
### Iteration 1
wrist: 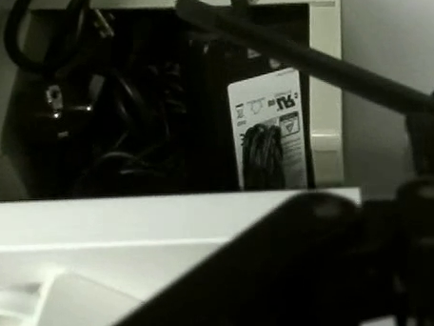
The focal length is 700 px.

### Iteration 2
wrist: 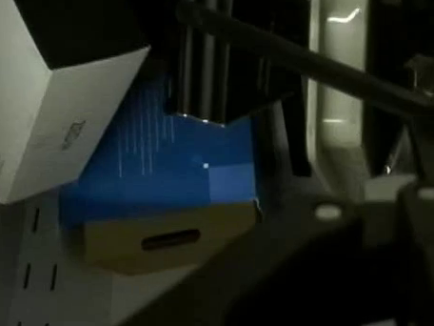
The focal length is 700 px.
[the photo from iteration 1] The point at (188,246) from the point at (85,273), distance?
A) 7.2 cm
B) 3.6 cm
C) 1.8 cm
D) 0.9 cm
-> B)

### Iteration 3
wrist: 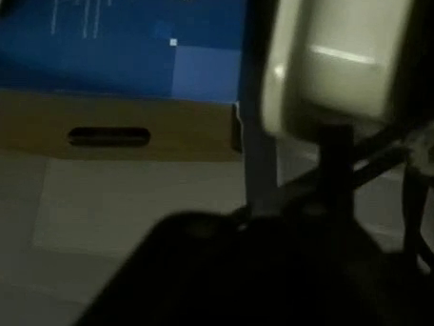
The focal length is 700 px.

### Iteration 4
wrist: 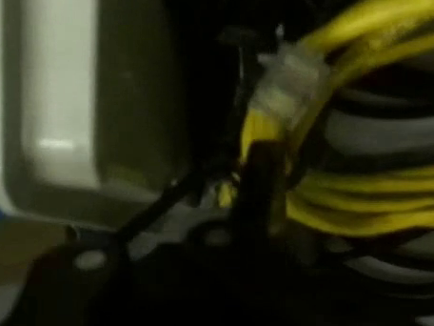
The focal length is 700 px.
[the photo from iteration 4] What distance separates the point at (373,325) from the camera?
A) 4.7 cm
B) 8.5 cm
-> B)
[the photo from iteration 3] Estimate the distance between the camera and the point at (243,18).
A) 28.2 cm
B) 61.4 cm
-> A)
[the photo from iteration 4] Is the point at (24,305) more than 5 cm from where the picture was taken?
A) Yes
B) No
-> A)
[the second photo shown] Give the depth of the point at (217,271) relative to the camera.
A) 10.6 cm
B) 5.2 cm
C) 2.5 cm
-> A)
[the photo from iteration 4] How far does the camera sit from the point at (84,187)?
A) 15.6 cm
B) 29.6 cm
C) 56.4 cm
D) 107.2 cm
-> A)
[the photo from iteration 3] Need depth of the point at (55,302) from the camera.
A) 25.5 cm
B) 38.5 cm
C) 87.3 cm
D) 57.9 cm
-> B)
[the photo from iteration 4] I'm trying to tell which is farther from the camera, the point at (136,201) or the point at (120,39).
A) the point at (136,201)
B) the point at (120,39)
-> A)
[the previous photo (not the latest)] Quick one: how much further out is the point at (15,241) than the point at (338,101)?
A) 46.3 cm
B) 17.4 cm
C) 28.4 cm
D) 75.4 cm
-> C)
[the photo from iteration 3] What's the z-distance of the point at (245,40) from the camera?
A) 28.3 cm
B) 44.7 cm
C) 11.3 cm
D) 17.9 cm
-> A)
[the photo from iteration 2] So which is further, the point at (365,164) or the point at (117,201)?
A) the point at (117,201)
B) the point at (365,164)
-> A)
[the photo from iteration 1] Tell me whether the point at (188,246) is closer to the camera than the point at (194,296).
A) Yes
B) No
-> B)
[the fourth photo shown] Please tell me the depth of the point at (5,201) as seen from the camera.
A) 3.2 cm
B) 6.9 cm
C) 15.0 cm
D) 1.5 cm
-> C)
